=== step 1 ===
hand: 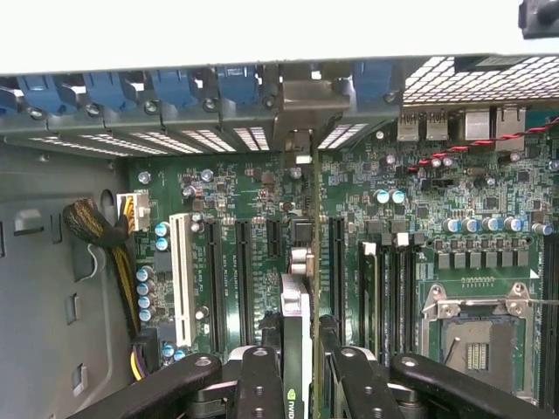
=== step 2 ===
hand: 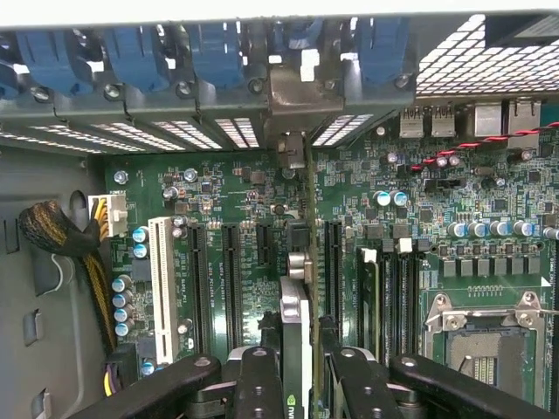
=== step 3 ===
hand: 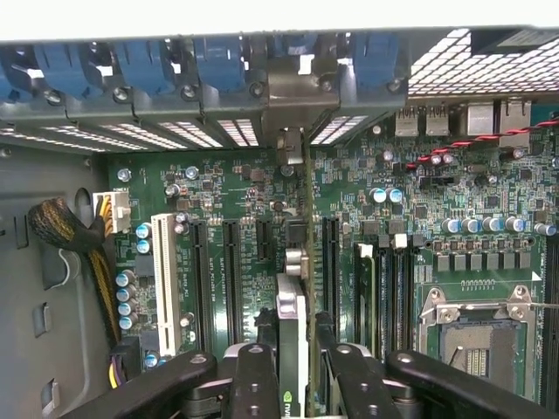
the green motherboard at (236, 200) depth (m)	0.213
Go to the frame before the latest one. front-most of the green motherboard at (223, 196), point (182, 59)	point (182, 59)
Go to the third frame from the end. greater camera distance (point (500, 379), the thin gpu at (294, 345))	point (500, 379)
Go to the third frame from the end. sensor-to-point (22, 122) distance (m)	0.118
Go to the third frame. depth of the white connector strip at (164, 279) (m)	0.206
